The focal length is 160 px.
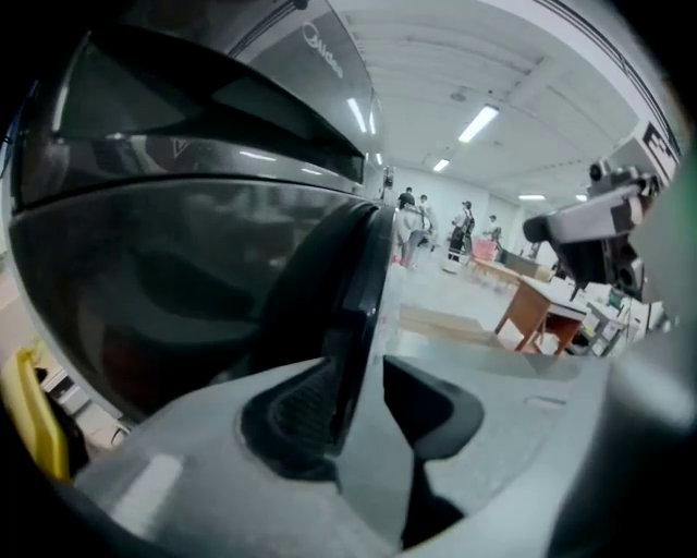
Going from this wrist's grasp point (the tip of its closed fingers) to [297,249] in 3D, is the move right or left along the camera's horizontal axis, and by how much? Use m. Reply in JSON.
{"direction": "left", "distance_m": 0.041}

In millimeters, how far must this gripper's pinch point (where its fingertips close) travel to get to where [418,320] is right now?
1376

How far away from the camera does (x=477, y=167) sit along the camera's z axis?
3113 mm

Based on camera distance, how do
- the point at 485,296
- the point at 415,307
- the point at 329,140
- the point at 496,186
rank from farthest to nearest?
the point at 496,186
the point at 485,296
the point at 415,307
the point at 329,140

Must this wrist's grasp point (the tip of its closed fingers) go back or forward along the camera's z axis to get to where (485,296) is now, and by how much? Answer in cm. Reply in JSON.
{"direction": "forward", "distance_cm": 197.4}

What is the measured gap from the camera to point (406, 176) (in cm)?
417.1

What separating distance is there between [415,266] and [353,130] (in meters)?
3.109

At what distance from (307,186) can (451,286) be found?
273.9 centimetres

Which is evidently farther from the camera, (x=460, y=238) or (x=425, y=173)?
(x=425, y=173)

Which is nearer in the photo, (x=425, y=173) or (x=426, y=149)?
(x=426, y=149)

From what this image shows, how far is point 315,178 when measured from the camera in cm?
8.8

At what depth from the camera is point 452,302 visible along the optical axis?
1.882 metres

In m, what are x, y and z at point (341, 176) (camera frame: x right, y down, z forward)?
(-0.010, -0.080, 0.118)

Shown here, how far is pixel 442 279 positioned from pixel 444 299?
2.385 ft

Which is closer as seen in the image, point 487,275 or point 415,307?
point 415,307

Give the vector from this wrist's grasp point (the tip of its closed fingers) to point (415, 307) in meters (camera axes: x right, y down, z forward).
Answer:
(0.607, 0.260, 1.457)

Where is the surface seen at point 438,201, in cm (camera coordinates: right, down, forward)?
(247.6, -221.9, 426.0)

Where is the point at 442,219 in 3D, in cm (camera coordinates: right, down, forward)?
(263.8, -169.7, 439.1)

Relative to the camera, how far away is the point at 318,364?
3.50 inches

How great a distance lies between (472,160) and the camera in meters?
2.915

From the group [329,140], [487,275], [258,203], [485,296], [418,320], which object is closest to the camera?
[258,203]

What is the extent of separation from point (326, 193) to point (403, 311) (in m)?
1.494

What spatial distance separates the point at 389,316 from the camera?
29.20 inches

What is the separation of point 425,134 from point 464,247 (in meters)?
2.611

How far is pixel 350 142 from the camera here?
0.109m

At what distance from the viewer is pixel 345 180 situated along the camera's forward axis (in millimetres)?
125

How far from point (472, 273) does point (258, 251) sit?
12.720ft
